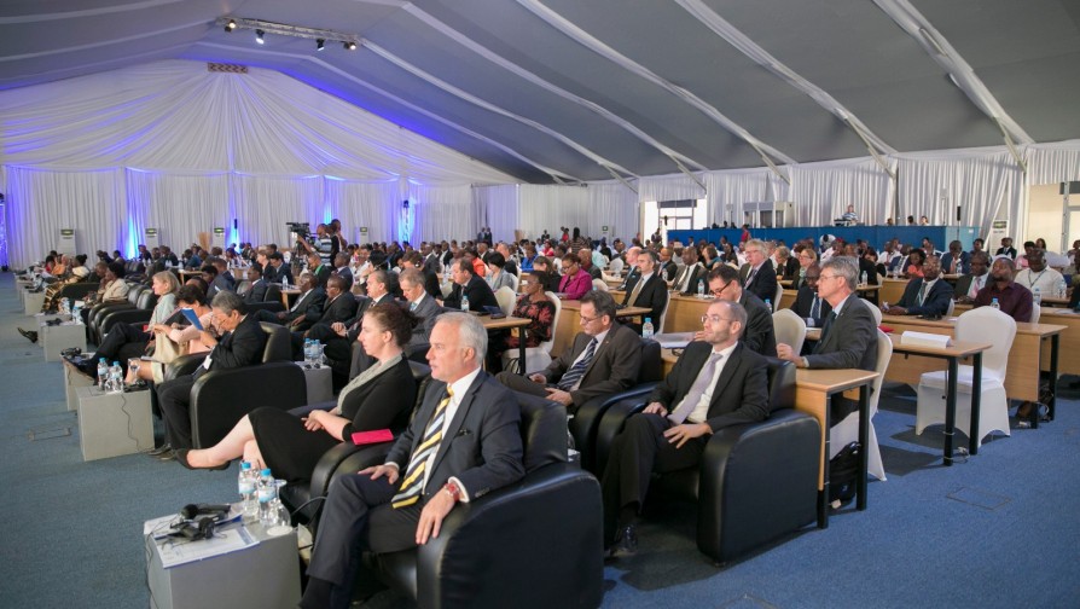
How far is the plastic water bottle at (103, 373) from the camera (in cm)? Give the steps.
Opposite edges: (103, 357), (103, 390)
Actual size ≈ 24.9 cm
Size in the image = 390 − 357 = 33 px
Focal length ≈ 720 px
Distance = focal length × actual size ÷ size in the image = 720 × 24.9 ÷ 33 = 543.3 cm
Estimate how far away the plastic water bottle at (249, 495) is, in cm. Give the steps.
Opposite edges: (248, 462), (248, 521)
Actual size ≈ 23.8 cm
Size in the image = 521 − 462 = 59 px
Distance = focal length × actual size ÷ size in the image = 720 × 23.8 ÷ 59 = 290.4 cm
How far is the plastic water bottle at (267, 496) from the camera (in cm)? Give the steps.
Opposite edges: (267, 468), (267, 524)
Actual size ≈ 22.2 cm
Size in the image = 524 − 468 = 56 px
Distance = focal length × actual size ÷ size in the image = 720 × 22.2 ÷ 56 = 285.4 cm
